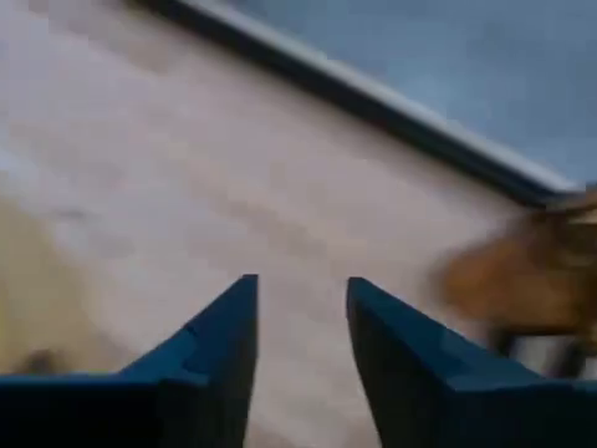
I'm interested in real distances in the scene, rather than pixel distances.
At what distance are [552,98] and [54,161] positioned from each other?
519 millimetres

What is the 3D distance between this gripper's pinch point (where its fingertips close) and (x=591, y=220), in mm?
208

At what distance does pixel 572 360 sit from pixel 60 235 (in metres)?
0.460

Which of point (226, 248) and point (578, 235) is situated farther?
point (226, 248)

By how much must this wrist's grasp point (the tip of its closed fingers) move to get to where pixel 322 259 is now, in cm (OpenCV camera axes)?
(1.9, 1.3, 25.6)

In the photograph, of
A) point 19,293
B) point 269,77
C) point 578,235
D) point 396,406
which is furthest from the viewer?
point 269,77

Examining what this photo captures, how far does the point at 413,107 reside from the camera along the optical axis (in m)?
0.437

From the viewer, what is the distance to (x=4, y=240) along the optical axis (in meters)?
0.328

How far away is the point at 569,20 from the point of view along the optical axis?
1.587 ft

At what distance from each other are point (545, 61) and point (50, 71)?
0.522 m

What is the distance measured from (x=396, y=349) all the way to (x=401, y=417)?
0.012 metres

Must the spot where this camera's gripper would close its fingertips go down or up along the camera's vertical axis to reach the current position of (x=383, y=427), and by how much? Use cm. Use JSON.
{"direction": "down", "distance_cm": 2.3}

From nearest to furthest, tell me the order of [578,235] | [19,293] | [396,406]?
1. [396,406]
2. [578,235]
3. [19,293]

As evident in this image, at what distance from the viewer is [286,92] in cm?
39.0

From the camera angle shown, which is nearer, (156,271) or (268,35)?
(156,271)

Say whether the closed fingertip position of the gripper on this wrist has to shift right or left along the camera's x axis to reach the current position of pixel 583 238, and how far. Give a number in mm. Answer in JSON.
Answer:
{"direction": "right", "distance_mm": 159}

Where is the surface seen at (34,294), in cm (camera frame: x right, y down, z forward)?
(-22.5, 6.0, 32.4)

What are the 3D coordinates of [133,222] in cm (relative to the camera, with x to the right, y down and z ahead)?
(-14.7, -0.2, 34.8)

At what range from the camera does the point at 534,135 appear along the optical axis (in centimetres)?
45.2

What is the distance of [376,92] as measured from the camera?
43.5cm

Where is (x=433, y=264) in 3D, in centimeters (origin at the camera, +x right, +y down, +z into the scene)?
(12.3, 3.7, 38.0)

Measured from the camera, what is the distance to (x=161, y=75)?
37.5cm

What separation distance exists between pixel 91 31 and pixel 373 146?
29.4 centimetres

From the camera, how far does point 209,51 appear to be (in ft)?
1.266

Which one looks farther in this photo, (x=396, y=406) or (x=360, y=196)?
(x=360, y=196)

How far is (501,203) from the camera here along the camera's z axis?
0.400 m
